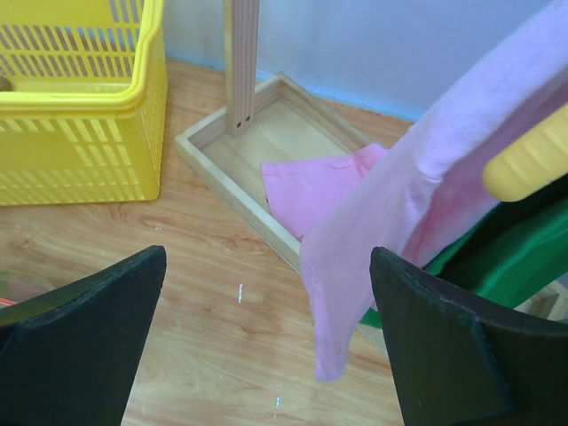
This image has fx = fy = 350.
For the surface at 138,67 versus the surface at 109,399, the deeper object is the surface at 138,67.
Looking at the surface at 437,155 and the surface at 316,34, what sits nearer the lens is the surface at 437,155.
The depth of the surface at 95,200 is 49.5 cm.
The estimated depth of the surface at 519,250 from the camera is 17.1 cm.
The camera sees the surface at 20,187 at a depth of 44.3 cm.
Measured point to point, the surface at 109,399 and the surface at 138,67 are 30.8 cm apart.
